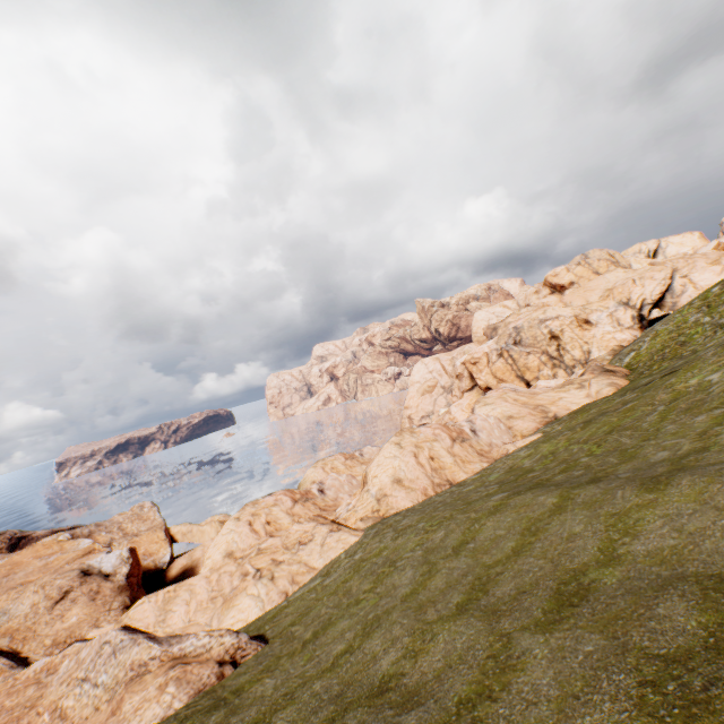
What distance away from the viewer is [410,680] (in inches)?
331

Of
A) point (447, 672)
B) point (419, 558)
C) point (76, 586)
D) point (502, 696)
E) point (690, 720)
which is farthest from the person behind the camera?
point (76, 586)

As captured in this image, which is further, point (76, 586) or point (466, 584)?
point (76, 586)

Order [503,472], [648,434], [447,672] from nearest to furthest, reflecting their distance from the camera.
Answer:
[447,672] < [648,434] < [503,472]

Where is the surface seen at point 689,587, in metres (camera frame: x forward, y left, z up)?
(7.10, -6.42, -4.42)

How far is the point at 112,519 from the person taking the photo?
67000 mm

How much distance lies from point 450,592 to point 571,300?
7535 centimetres

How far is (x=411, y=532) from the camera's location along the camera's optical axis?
19.9 metres

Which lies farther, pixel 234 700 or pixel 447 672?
pixel 234 700

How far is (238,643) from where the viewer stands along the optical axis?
15742mm

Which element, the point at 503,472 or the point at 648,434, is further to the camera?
the point at 503,472

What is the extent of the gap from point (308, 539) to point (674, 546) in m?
21.4

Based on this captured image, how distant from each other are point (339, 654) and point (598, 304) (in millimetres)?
70974

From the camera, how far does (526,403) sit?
4409cm

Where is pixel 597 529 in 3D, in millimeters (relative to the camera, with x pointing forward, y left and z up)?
(11102, -7233, -5152)

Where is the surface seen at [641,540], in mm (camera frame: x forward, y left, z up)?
(9656, -7469, -4753)

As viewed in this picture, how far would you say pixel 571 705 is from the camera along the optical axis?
5.47m

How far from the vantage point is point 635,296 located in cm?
5991

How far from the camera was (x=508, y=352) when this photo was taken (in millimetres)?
66250

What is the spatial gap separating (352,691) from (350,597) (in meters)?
7.02

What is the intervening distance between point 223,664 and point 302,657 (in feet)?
13.9

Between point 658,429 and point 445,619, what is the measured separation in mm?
16967

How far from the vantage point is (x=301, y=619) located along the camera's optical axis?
54.6 ft
